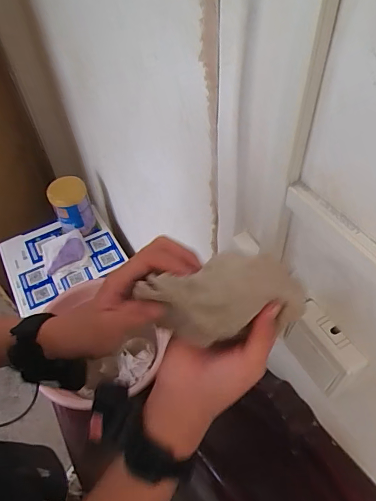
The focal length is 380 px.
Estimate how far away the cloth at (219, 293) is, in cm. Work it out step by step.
Opposite edges: (135, 298), (290, 272)
Physical size ≈ 13.4 cm
Size in pixels = √((290 - 135)² + (298 - 272)²) = 157 px
Depth = focal length · physical size / size in pixels = 380 · 13.4 / 157 = 32.4 cm
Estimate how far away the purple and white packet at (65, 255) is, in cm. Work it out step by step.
Opposite edges: (44, 269), (88, 249)
Physical size ≈ 16.7 cm
Size in pixels = √((88 - 44)² + (269 - 249)²) = 48 px
Depth = focal length · physical size / size in pixels = 380 · 16.7 / 48 = 132.2 cm
